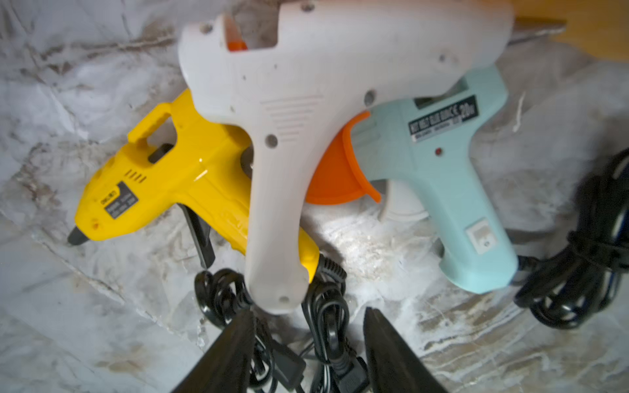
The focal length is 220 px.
From the camera's viewpoint, the closer of pixel 181,53 and pixel 370,141 is pixel 181,53.
From the lens, the yellow glue gun at 163,177 is about 10.4 centimeters away.
Out of pixel 140,141 and the white glue gun at 299,84, closest to the camera is the white glue gun at 299,84.
Relative to the camera, pixel 340,294 sits at a depth of 13.0 centimeters.
The distance separating the white glue gun at 299,84 and the yellow glue gun at 163,177 is roughly 7.8 centimeters.
The depth gap between pixel 540,196 and the farther pixel 50,182 is 2.0 centimeters.
In this image, the depth of pixel 114,191 is roughly 10.7 centimeters.
